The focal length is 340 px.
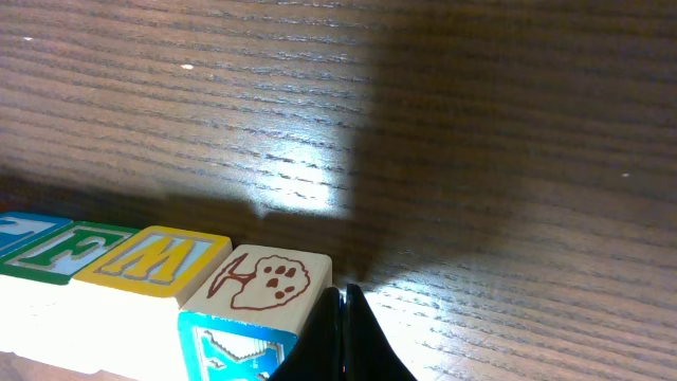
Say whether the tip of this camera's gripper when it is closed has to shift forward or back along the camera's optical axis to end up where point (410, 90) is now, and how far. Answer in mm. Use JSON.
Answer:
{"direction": "back", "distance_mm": 17}

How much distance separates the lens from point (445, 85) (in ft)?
0.249

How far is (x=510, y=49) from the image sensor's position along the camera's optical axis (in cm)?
7.1

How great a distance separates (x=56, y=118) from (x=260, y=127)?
6.7 centimetres

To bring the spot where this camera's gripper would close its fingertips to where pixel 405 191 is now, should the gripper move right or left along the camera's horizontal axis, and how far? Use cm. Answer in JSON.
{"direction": "right", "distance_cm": 1.8}

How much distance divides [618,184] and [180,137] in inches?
4.30

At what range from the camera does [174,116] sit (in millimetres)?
94

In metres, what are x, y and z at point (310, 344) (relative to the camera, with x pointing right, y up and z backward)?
(-0.005, -0.029, -0.063)

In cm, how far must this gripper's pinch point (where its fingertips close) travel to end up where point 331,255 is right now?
1.6

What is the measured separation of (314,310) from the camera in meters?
0.078

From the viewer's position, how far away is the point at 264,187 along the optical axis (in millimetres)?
96

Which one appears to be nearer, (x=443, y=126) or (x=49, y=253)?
(x=443, y=126)

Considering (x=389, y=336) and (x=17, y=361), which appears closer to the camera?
(x=389, y=336)

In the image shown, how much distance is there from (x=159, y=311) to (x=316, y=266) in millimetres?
41

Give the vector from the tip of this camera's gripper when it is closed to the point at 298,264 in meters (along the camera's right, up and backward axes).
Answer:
(-0.010, 0.014, -0.002)

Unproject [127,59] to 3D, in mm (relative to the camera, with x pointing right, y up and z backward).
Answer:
(-55, 34, -91)

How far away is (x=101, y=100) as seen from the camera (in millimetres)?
97

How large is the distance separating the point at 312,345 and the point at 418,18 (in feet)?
0.226

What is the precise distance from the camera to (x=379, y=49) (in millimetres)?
76

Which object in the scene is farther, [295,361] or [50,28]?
[50,28]

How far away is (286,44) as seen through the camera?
0.080 metres

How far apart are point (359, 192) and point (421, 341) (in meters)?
0.051

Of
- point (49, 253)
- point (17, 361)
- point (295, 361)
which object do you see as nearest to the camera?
point (295, 361)

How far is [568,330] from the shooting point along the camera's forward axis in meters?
0.091

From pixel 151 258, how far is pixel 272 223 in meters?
0.035

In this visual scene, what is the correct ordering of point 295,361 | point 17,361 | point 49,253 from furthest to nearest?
point 17,361 > point 49,253 > point 295,361

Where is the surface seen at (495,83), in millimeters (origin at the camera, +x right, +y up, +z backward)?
(34, 23, -73)
